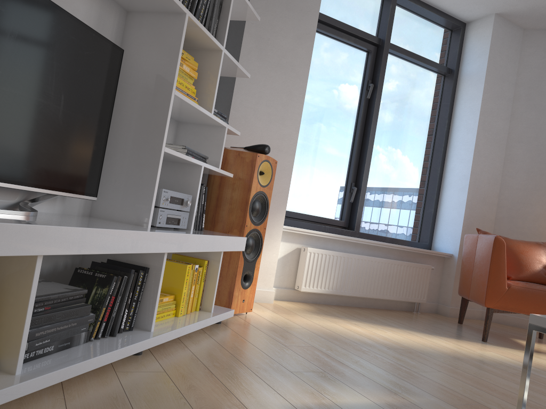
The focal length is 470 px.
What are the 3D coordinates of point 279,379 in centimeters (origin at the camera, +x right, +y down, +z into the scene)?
(3, 69, 186)

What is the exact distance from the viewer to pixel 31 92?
1532 mm

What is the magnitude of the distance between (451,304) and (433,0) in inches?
116

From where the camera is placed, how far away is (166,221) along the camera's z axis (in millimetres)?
2136

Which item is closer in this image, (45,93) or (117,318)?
(45,93)

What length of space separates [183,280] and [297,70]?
80.3 inches

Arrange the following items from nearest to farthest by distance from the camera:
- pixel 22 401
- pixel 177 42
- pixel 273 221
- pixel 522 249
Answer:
1. pixel 22 401
2. pixel 177 42
3. pixel 273 221
4. pixel 522 249

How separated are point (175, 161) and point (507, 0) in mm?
3710

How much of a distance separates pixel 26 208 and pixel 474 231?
4138 mm

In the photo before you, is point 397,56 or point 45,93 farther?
point 397,56

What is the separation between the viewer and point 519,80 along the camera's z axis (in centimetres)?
481

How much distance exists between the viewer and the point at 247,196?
285 centimetres

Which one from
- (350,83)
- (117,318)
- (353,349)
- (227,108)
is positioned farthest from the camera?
(350,83)

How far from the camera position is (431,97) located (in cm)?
492

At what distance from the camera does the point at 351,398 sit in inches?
70.6

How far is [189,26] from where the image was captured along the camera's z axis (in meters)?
2.17

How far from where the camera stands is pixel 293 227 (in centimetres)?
375

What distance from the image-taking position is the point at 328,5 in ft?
14.1

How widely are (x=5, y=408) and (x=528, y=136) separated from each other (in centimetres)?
494

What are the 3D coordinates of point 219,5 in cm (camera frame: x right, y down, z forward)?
(-27, -102, 241)

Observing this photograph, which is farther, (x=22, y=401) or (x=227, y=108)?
(x=227, y=108)

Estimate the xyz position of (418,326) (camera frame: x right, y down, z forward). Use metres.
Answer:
(1.13, 0.95, 3.68)

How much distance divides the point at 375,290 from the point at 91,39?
3.16m
